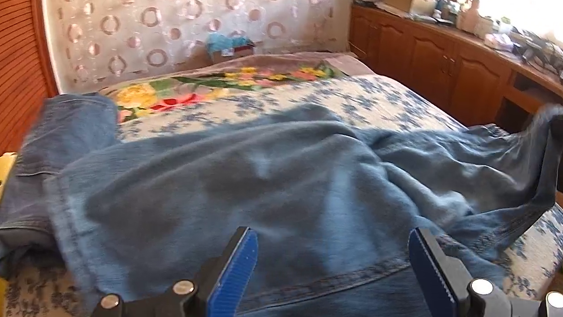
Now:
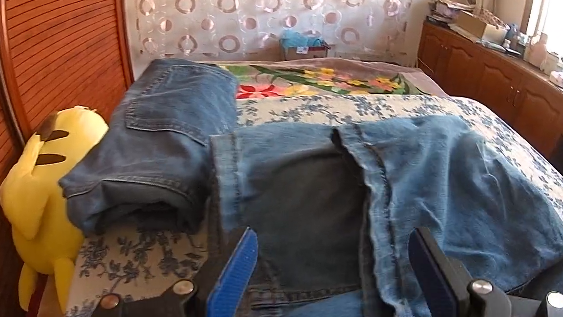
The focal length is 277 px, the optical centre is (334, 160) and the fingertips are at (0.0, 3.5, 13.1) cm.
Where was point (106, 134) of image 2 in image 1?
[5, 184]
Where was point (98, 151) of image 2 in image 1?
[1, 201]
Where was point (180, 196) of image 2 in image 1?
[47, 235]
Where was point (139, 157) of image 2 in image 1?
[25, 202]
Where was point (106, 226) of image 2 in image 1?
[17, 268]
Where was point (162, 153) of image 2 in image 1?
[39, 195]
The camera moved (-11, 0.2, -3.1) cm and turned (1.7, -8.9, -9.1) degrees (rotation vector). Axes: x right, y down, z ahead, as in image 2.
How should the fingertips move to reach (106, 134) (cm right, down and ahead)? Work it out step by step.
In image 1: (5, 184)
Lens distortion: too large to triangulate
Depth ≈ 21.9 cm
Right of the camera ≈ -24.3 cm
Down from the camera ≈ -2.7 cm
From the fingertips = (right, down, depth) - fingertips = (-24.3, -2.7, 21.9) - (0.0, 3.5, 13.1) = (-24.3, -6.2, 8.8) cm
If I closed now, would that point be between the fingertips? no
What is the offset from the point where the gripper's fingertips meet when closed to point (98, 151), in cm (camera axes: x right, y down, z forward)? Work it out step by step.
In image 1: (1, 201)
Lens distortion: too large to triangulate
Depth ≈ 20.7 cm
Right of the camera ≈ -24.3 cm
Down from the camera ≈ -0.9 cm
From the fingertips = (right, down, depth) - fingertips = (-24.3, -0.9, 20.7) - (0.0, 3.5, 13.1) = (-24.3, -4.4, 7.6) cm
If I closed now, would that point be between the fingertips? no
